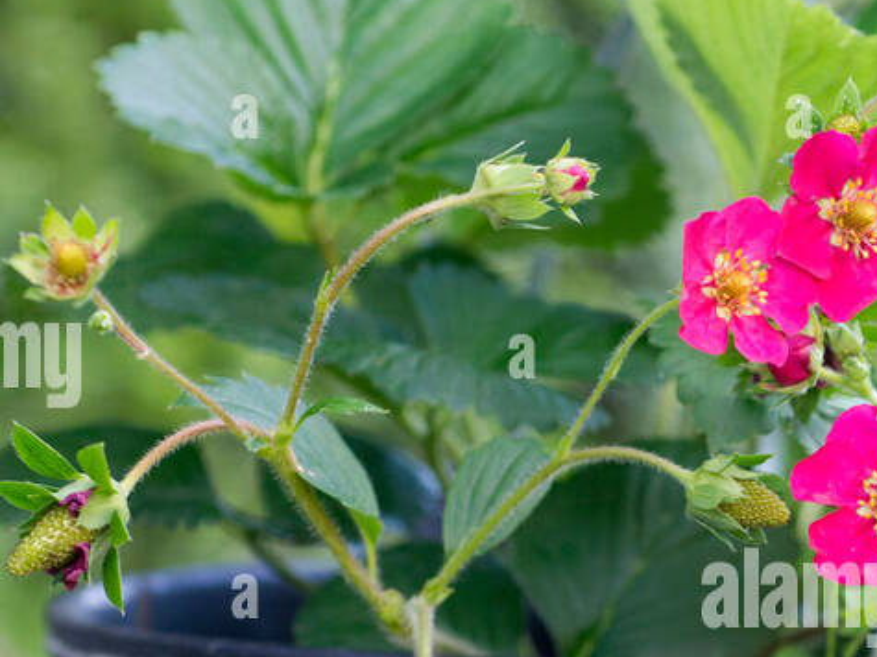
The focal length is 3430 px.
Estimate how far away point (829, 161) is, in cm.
64.1
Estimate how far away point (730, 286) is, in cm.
63.9
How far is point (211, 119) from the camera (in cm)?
76.3
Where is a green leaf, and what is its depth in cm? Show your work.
Location: (368, 61)
Endpoints: (172, 6), (654, 159)
Span in pixels = √((654 − 172)² + (159 − 6)²) = 506 px
Real span ≈ 11.4 cm
Distance from the camera = focal length × real span ÷ span in pixels = 3430 × 11.4 ÷ 506 = 77.3 cm
